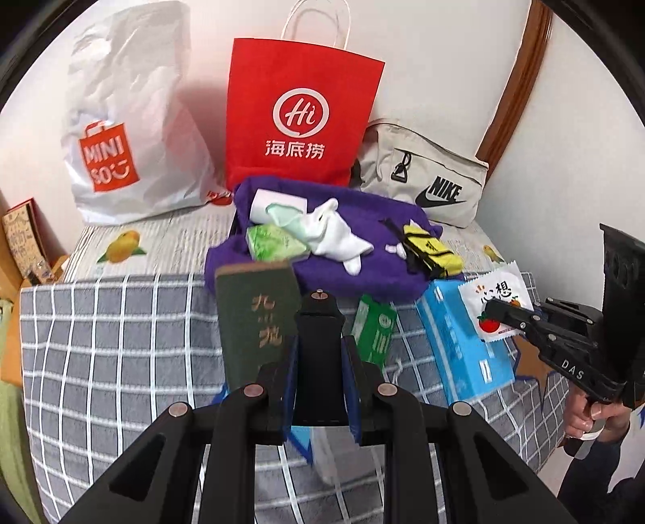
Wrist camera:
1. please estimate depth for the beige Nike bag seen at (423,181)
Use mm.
426
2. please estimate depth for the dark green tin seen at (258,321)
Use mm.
199
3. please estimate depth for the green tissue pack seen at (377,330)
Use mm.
289
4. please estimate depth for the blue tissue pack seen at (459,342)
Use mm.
241
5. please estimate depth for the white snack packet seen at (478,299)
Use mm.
185
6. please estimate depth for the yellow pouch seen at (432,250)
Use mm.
341
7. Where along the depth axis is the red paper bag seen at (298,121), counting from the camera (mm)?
323
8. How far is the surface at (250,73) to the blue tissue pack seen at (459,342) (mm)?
440
